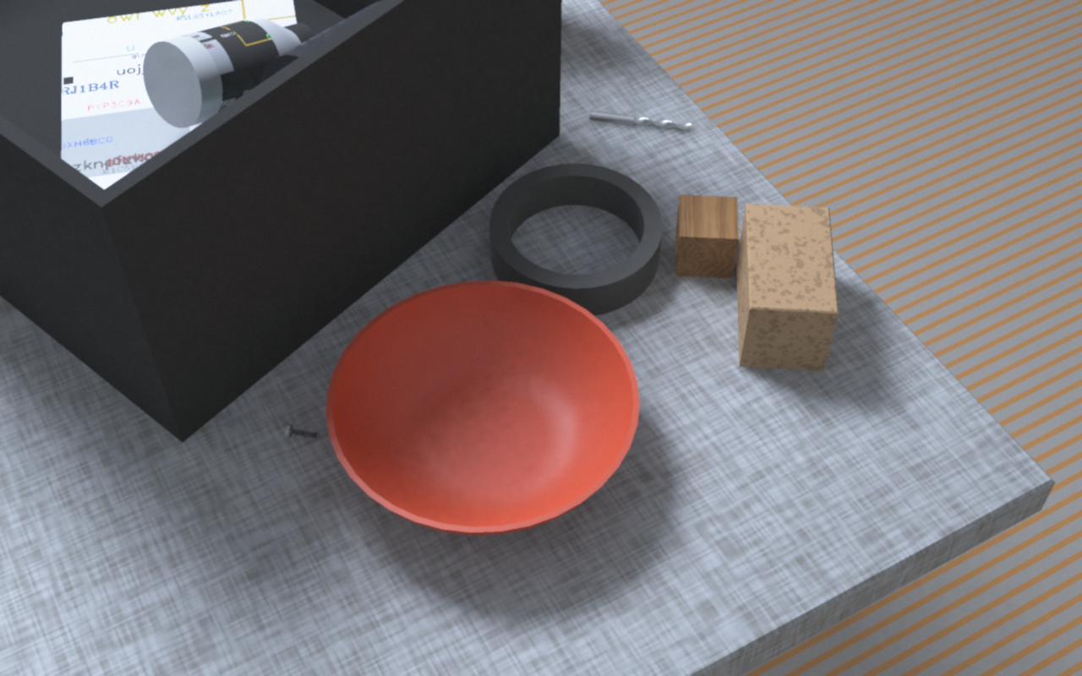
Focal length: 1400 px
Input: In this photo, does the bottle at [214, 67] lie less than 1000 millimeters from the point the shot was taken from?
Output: Yes.
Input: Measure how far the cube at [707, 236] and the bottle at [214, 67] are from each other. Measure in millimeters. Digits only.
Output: 285
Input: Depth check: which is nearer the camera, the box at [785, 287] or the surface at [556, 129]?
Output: box at [785, 287]
